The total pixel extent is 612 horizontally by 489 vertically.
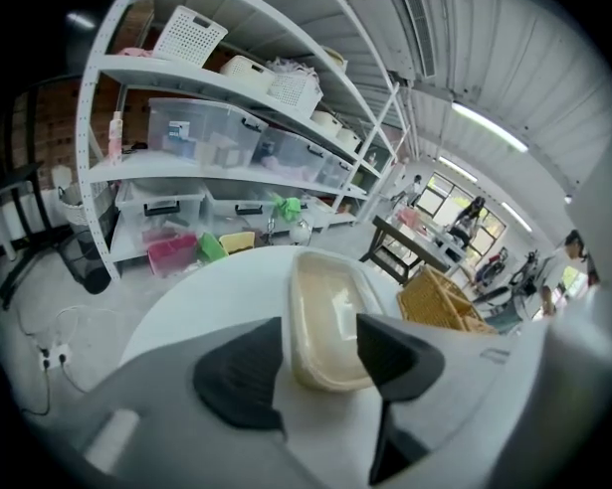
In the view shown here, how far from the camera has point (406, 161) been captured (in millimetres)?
3857

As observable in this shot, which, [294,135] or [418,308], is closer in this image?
[418,308]

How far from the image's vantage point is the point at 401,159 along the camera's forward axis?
12.832ft

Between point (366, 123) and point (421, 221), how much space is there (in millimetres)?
1489

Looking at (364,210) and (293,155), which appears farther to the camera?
(364,210)

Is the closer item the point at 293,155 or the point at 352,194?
the point at 293,155

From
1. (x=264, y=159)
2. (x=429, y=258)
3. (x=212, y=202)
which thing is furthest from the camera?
(x=264, y=159)

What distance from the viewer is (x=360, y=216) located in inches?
109.55

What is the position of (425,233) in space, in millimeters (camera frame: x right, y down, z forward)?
(1993, -196, 2099)

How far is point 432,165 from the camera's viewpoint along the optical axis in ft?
12.29

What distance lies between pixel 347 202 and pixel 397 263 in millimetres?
1420

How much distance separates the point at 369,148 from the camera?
2101 mm

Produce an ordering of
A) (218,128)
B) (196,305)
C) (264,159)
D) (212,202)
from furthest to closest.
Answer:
(264,159)
(212,202)
(218,128)
(196,305)

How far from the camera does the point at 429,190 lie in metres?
4.33

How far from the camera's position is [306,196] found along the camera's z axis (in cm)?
160.4

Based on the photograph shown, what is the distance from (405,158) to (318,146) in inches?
185.69

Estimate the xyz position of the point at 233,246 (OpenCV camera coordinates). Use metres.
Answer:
(-0.457, 0.015, 0.902)

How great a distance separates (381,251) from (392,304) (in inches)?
48.65

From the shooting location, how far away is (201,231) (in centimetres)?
80.3

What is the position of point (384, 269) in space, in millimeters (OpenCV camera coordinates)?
(618, 201, 1090)

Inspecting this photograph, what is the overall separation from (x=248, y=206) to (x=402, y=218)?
8.830 feet

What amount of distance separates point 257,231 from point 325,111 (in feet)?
5.31

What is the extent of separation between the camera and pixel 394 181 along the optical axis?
3921 millimetres
